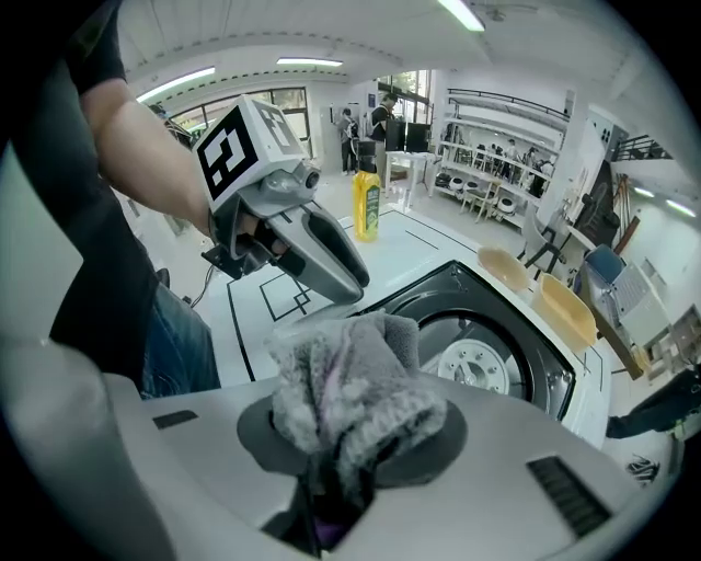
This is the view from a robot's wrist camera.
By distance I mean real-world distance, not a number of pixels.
| d(the spot at (450, 275), the spot at (256, 365)) | 11.4 inches |
| d(the spot at (421, 155), the spot at (418, 140)) | 10.2 inches |
| d(the spot at (351, 284), the spot at (335, 129)) | 206.3 inches |
| the spot at (351, 284) compared to the spot at (450, 275), nearer | the spot at (351, 284) |
| farther-by the spot at (335, 129) vs the spot at (256, 365) | 127.4 inches |
| greater camera distance (the spot at (418, 140), the spot at (326, 292)) | the spot at (418, 140) |
